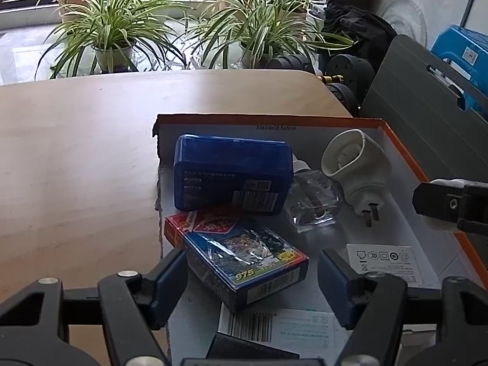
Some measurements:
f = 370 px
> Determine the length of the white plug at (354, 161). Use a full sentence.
A ruler laid along the white plug at (354, 161) would read about 71 mm.
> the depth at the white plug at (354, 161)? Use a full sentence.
The depth of the white plug at (354, 161) is 290 mm.
